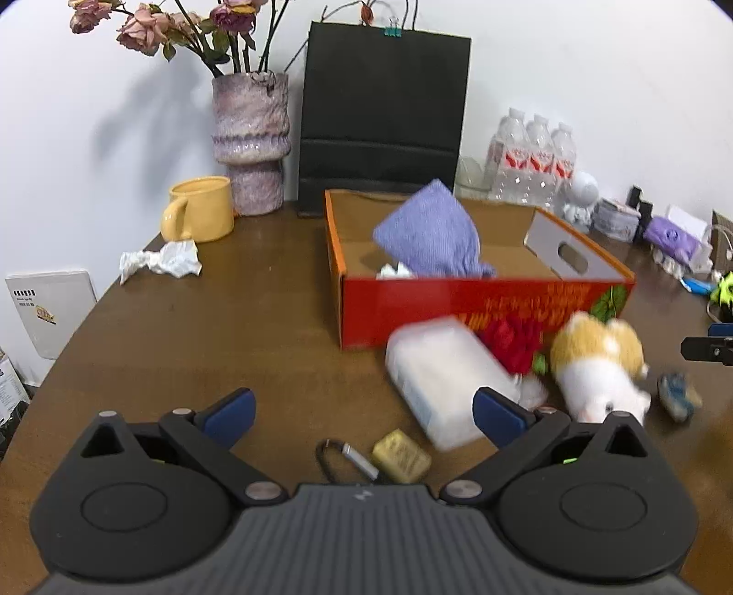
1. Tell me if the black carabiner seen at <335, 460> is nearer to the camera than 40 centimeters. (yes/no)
yes
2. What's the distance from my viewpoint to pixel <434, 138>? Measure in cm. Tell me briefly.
Close to 48.8 centimeters.
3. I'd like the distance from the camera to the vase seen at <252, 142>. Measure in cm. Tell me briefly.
Approximately 46.0 centimeters.
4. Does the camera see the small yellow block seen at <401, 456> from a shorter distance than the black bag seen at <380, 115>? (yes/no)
yes
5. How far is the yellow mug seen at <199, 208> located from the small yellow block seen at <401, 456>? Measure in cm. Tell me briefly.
Roughly 40.4 centimeters in a straight line.
